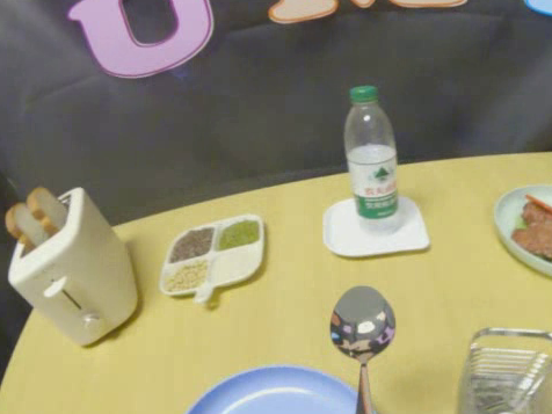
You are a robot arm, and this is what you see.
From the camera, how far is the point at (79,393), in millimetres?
410 mm
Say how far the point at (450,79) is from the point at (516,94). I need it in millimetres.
140 mm
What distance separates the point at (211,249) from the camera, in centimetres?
56.2 cm
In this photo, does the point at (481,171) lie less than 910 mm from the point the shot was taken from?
yes
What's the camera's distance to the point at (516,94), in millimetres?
623 mm
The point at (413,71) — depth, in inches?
25.5 in
